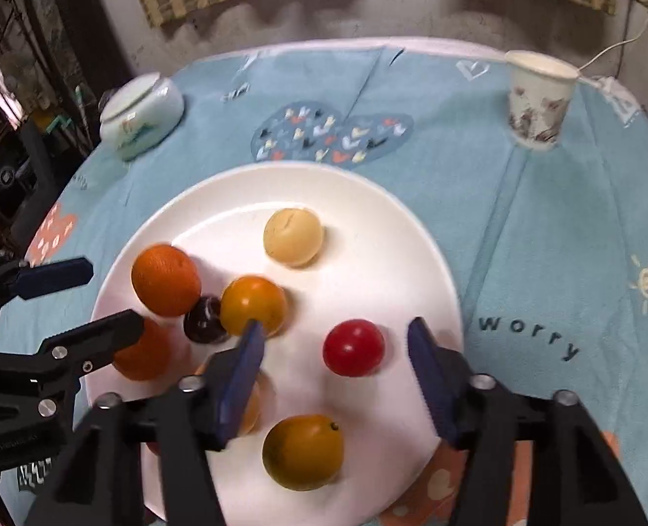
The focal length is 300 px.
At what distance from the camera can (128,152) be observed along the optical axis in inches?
13.06

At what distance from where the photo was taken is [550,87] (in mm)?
158

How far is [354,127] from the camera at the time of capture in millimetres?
272

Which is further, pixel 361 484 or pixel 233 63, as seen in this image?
pixel 233 63

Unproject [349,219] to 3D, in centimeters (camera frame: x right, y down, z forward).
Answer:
(1.7, -2.8, 19.5)

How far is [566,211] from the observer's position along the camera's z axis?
176 millimetres

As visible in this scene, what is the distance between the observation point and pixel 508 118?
228mm

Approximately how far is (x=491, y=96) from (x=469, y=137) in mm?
85

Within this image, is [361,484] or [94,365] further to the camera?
[361,484]

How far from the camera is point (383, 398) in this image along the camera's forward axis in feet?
0.476

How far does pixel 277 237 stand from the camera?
180 mm

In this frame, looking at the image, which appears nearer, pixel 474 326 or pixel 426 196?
pixel 474 326

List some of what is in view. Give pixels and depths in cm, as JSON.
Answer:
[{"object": "small dark fruit", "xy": [204, 319], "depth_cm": 17.1}, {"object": "white plate", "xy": [391, 232], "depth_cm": 17.6}, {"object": "red tomato", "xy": [354, 347], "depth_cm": 14.0}, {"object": "orange", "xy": [166, 280], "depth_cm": 15.8}]

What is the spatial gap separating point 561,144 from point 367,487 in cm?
32.0

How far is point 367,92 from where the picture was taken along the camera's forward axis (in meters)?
0.298

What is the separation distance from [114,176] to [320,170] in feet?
1.088

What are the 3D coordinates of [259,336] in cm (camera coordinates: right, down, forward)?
(-2.5, 2.9, 11.4)

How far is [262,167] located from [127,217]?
18.1 centimetres
